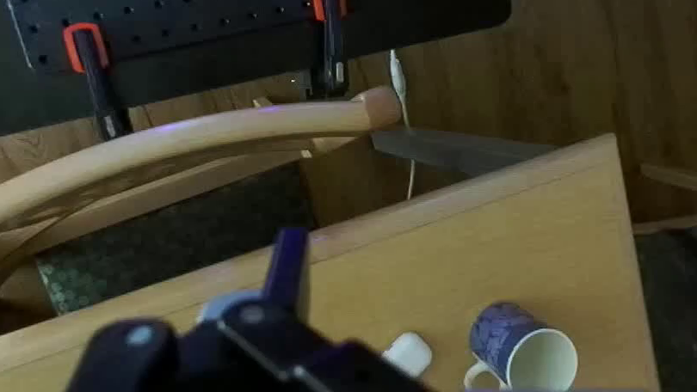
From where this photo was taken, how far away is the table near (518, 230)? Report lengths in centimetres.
69.1 centimetres

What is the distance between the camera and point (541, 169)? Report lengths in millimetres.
688 millimetres

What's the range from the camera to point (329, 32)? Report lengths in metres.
0.574 metres

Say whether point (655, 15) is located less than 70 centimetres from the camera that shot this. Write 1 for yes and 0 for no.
0

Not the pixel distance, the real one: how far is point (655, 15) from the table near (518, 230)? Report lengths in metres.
1.160 metres

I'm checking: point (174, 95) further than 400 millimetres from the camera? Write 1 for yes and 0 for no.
1

